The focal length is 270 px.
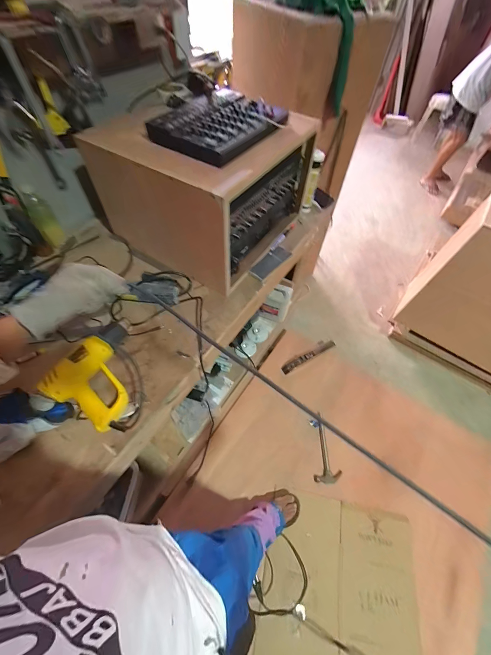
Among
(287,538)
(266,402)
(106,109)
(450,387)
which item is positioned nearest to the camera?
(106,109)

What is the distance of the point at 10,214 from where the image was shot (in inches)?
30.59

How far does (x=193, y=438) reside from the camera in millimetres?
1192

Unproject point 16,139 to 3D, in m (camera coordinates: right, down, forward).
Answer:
(-0.639, -0.525, 0.750)

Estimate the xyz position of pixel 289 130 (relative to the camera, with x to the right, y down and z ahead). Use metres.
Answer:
(0.120, -0.543, 0.744)

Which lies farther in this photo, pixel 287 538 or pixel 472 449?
pixel 472 449

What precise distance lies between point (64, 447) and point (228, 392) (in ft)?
2.55

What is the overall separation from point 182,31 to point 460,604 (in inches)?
86.28

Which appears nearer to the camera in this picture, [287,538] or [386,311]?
[287,538]

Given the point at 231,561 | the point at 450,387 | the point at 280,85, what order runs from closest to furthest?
the point at 231,561 < the point at 280,85 < the point at 450,387

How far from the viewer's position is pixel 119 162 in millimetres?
747

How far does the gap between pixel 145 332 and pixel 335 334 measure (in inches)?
51.77

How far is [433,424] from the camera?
152.2cm

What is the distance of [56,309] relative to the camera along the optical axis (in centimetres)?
40.2

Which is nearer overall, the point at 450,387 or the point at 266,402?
the point at 266,402

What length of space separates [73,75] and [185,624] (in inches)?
41.42

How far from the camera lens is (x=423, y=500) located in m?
1.12

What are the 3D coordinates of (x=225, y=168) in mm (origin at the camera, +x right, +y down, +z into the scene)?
(-47, -381, 644)

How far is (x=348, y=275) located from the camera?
6.417ft

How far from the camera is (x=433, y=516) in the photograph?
110.8cm

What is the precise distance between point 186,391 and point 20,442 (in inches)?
14.65

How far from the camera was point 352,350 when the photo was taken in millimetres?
1697

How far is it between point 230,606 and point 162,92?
122.4 centimetres
